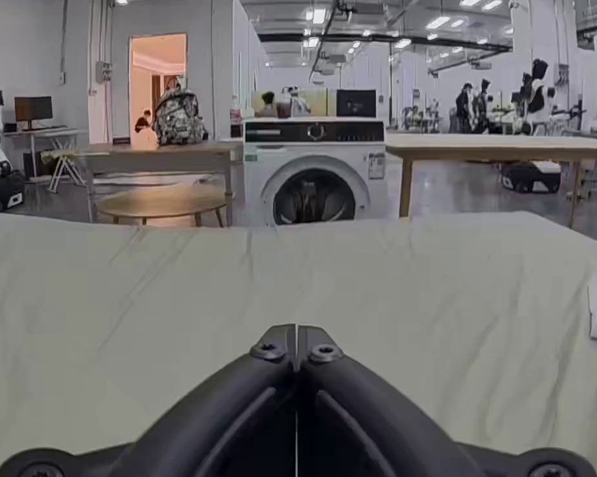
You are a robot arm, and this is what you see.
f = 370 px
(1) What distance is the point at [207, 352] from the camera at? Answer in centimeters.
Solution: That's 47.6 centimeters.
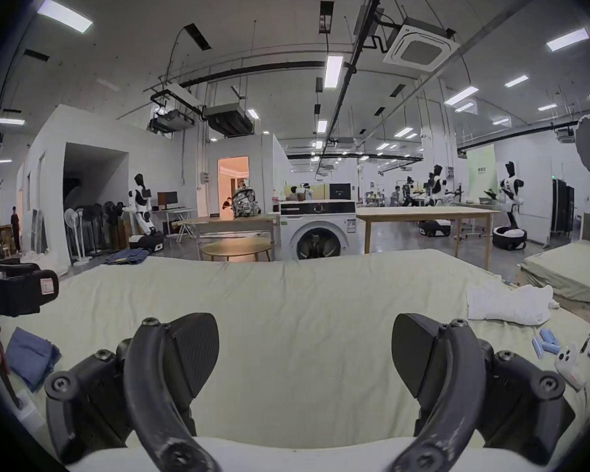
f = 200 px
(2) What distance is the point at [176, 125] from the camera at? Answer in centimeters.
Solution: That's 476.2 centimeters.
